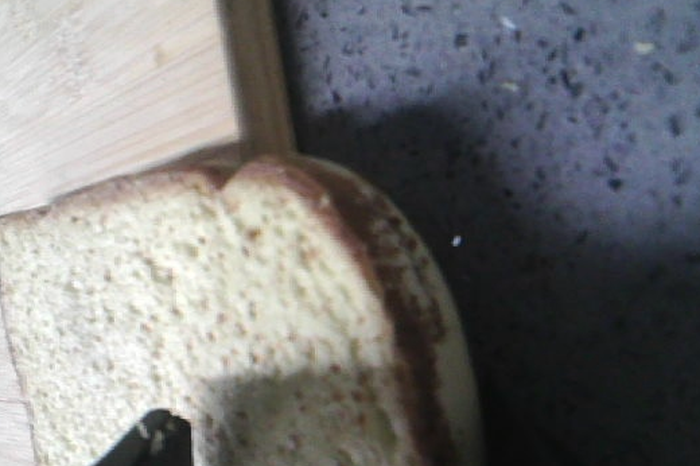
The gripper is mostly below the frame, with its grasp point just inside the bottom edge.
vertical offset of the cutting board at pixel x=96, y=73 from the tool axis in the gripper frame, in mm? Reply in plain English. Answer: Approximately 59 millimeters up.
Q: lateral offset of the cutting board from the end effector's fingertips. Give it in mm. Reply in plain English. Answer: Approximately 60 millimeters to the left.
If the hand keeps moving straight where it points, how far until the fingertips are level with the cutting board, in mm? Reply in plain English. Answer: About 82 millimeters along the axis.
